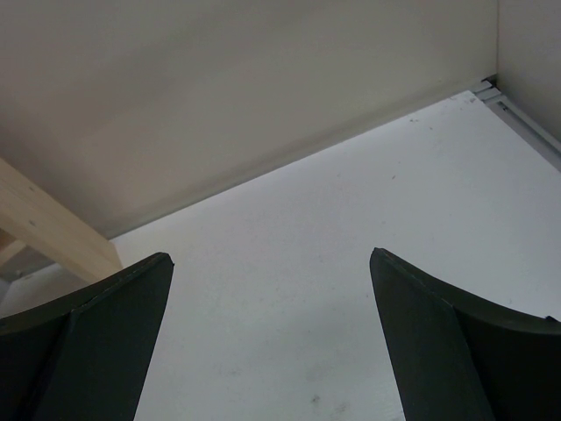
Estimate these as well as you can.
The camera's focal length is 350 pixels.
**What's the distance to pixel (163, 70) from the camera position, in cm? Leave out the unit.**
55.4

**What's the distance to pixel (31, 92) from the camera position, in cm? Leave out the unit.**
55.9

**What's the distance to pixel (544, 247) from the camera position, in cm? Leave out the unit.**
38.7

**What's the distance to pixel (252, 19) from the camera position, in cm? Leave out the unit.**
51.4

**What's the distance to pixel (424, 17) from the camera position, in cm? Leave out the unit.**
53.6

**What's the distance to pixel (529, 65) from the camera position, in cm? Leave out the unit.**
51.6

